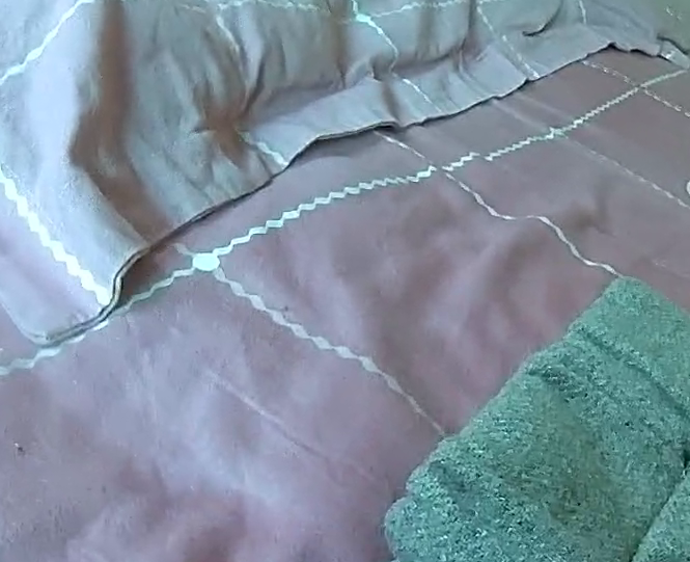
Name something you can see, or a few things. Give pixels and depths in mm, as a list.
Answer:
- pink pillow (155,24): 282 mm

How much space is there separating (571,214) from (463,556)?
0.268 meters

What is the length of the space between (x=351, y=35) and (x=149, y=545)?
33.5 centimetres

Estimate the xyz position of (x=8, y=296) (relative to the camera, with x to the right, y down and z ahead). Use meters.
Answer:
(-0.099, 0.001, 0.213)

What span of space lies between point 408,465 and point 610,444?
6.0 cm

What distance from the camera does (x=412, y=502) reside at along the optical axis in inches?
4.88

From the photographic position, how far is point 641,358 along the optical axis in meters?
0.179

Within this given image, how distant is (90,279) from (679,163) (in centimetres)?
38.4

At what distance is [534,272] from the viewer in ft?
0.978

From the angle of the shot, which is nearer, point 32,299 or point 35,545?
point 35,545

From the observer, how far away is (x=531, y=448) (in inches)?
5.34

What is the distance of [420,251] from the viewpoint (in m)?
0.286

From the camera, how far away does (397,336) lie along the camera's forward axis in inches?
9.49

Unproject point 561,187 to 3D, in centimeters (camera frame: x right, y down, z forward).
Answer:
(10.8, -4.9, 38.4)

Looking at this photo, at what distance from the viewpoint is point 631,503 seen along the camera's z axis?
14.1 centimetres

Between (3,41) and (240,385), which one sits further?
(3,41)

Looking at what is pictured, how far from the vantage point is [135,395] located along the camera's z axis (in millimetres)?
197

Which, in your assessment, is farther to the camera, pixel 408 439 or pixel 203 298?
pixel 203 298
